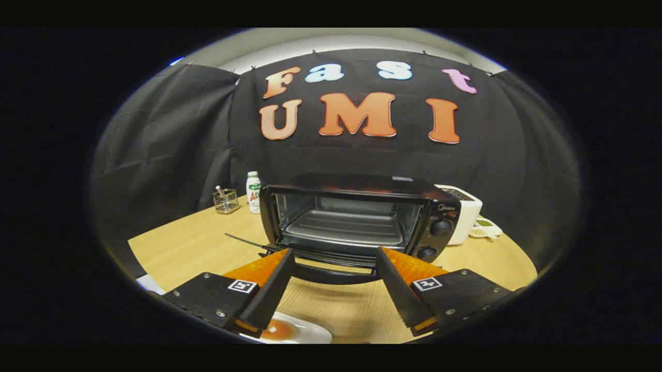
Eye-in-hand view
In this photo, of the surface at (x=217, y=242) and the surface at (x=223, y=269), the more distant one is the surface at (x=217, y=242).
From the lens, the surface at (x=351, y=229) is about 36 cm away.
The vector from the surface at (x=451, y=192) to the surface at (x=351, y=229) has a length of 34 cm.
The distance between the lens and the surface at (x=411, y=245) is 26 cm.
The surface at (x=319, y=300) appears at a camera distance of 21 cm.
